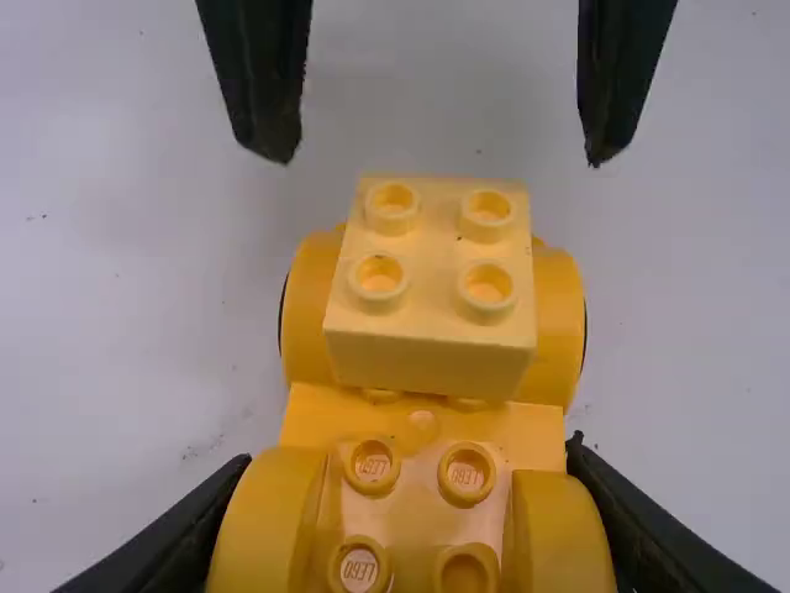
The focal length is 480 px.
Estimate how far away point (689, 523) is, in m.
0.10
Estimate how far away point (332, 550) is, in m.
0.07
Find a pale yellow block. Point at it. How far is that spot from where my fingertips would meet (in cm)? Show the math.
Where the fingertips would meet: at (408, 476), depth ≈ 9.5 cm
Pale yellow block: at (432, 305), depth ≈ 7.4 cm
Forward = object depth − fingertip depth = 7.4 − 9.5 = -2.1 cm
Right of the fingertips ≈ 0.4 cm
Down from the fingertips ≈ -3.4 cm
Total distance = √(forward² + right² + down²) = √((-2.1)² + 0.4² + (-3.4)²) = 4.0 cm
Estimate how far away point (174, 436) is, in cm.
10.7
